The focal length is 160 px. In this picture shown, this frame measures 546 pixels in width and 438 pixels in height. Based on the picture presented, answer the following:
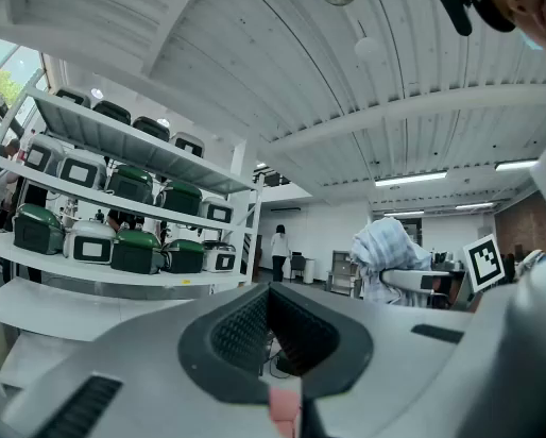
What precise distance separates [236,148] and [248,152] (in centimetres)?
23.3

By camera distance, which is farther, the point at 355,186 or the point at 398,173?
the point at 355,186

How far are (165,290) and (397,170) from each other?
4097 millimetres

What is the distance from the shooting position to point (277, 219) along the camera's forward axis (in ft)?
18.16

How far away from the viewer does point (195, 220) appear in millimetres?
1028

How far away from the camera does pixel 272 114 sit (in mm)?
1768

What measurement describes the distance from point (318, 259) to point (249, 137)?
3.92m

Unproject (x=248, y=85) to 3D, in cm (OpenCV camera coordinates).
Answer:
(-25.5, -141.2, 134.7)

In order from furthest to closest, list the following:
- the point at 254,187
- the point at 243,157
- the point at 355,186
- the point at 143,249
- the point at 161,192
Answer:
the point at 355,186 → the point at 243,157 → the point at 254,187 → the point at 161,192 → the point at 143,249

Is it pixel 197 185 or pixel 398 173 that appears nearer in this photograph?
pixel 197 185

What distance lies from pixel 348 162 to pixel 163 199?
2890 millimetres

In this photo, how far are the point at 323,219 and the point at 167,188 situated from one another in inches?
175.80

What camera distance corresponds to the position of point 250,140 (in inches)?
80.19

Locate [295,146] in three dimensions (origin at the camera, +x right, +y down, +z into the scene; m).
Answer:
(0.336, -1.038, 2.136)

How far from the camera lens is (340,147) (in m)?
2.29

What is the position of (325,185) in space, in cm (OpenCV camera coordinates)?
(132.1, -82.0, 384.6)

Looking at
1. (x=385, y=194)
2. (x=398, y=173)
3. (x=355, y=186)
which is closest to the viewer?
(x=398, y=173)

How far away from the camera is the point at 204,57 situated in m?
0.99

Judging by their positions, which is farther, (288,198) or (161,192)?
(288,198)

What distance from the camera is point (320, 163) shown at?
111.18 inches

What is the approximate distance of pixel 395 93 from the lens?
1149 mm

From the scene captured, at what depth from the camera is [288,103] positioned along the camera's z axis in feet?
5.17

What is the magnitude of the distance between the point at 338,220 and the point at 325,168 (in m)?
2.11
